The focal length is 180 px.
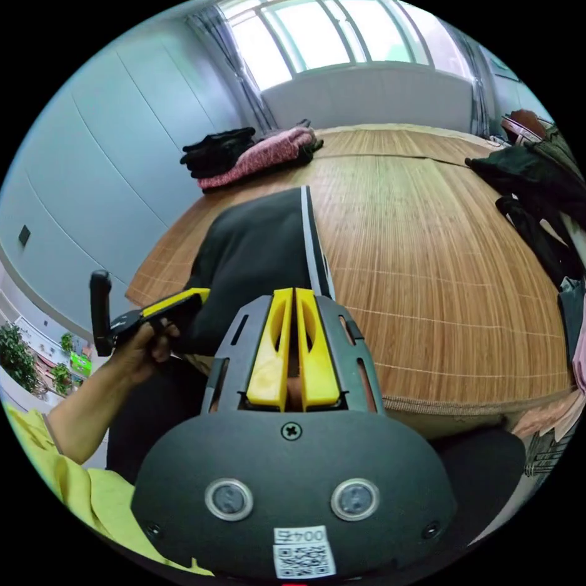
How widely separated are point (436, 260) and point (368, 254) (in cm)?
13.7

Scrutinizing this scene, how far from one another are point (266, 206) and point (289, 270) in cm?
21.1

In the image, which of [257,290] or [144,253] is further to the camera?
[144,253]

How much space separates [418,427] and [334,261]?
0.32 m

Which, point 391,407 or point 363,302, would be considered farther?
point 363,302

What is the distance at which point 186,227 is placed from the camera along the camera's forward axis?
29.59 inches

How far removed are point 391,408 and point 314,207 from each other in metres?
0.50

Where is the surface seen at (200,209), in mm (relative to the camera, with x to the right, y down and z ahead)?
(-503, -458, 819)

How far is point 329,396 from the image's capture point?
6.0cm

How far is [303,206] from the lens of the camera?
1.107ft

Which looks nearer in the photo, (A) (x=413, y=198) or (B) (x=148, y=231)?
(A) (x=413, y=198)

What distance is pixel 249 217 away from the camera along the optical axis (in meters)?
0.38

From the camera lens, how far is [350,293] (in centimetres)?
28.9

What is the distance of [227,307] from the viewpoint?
284 mm

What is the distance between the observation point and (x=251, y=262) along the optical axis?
0.31 meters

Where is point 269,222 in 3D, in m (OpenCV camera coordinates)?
(-0.049, -0.145, 0.346)

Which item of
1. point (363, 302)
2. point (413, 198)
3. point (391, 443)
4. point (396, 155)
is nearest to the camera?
point (391, 443)

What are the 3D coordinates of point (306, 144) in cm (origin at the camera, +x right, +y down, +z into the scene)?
(6.2, -74.5, 69.6)

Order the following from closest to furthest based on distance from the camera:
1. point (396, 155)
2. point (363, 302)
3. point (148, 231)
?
1. point (363, 302)
2. point (396, 155)
3. point (148, 231)

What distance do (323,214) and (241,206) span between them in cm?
21.6

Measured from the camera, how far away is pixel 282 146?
24.48 inches

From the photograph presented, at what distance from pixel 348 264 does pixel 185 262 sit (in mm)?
551

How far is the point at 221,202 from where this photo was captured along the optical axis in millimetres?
766
